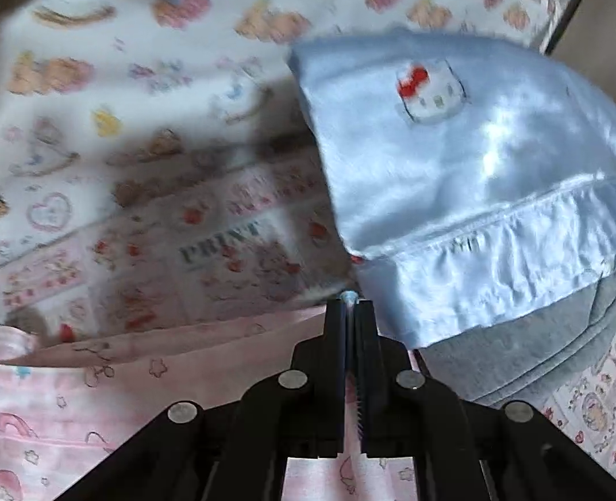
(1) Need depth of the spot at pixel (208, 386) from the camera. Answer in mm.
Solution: Looks like 157 millimetres.
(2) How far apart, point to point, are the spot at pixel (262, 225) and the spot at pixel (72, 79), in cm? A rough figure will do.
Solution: Around 15 centimetres, point to point.
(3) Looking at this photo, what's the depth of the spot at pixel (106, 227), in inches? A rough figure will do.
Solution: Its depth is about 8 inches.
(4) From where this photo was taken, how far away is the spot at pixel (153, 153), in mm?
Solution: Maybe 206 millimetres.
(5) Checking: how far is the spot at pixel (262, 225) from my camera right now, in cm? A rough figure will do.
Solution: It's 23 centimetres away.
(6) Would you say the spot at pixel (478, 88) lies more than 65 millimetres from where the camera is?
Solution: Yep.
